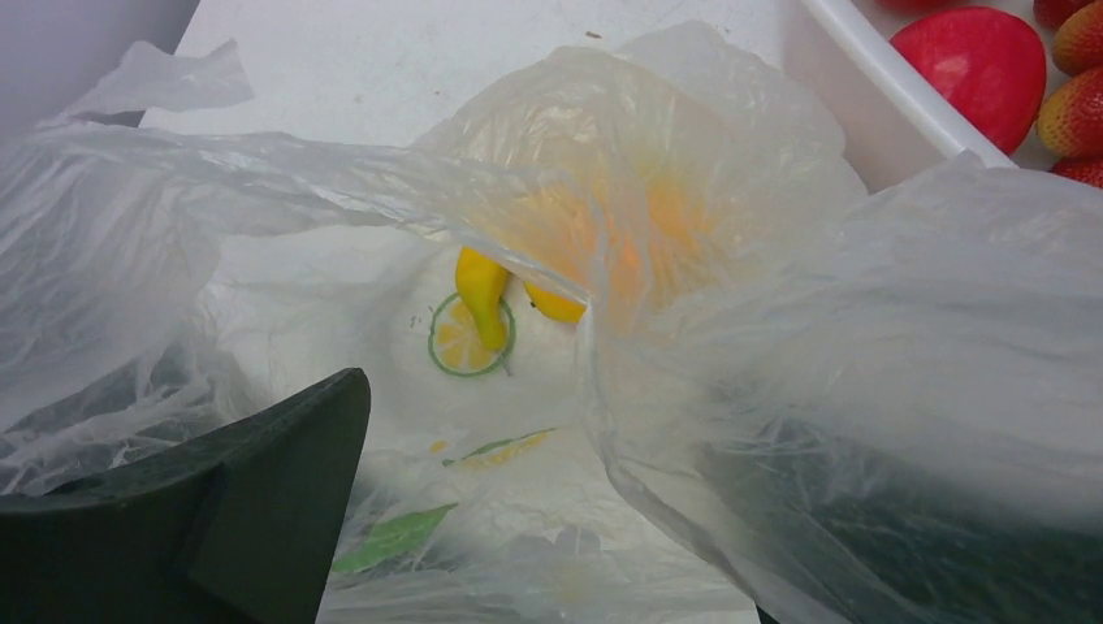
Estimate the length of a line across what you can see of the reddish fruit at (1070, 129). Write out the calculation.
Real size: about 3.3 cm
Edge pixels: (1070, 81), (1070, 156)
Apparent size = 156 - 81 = 75 px
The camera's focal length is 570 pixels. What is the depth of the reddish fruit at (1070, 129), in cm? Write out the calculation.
Depth = focal length * real size / apparent size = 570 * 3.3 / 75 = 25.1 cm
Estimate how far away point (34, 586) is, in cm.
5.5
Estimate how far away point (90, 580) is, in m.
0.058
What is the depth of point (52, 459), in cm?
32.4
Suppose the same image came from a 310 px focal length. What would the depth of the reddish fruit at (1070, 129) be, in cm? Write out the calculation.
Depth = focal length * real size / apparent size = 310 * 3.3 / 75 = 13.6 cm
